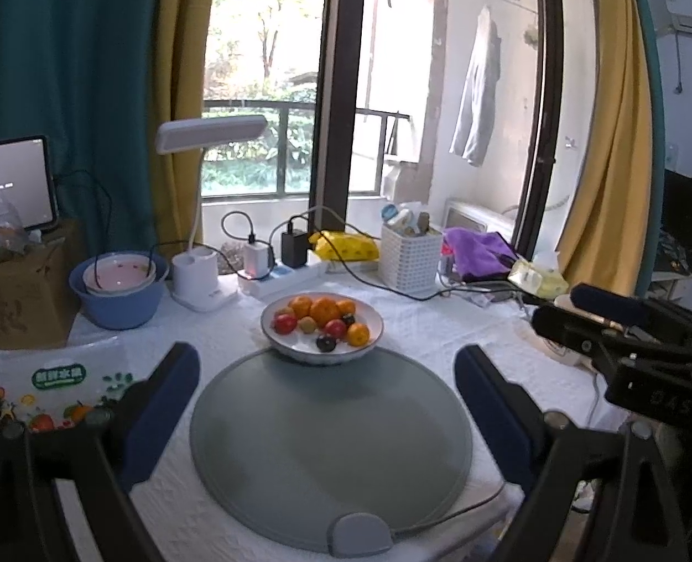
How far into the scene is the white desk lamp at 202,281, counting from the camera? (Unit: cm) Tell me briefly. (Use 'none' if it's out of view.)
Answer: Around 54.3 cm.
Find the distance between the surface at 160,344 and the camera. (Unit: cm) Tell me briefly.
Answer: Maybe 42.7 cm.
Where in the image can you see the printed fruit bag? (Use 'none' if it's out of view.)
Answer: 61,386
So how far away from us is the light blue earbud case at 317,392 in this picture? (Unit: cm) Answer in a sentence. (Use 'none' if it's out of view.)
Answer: none
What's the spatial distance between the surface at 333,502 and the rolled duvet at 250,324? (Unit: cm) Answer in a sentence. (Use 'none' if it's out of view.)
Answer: none
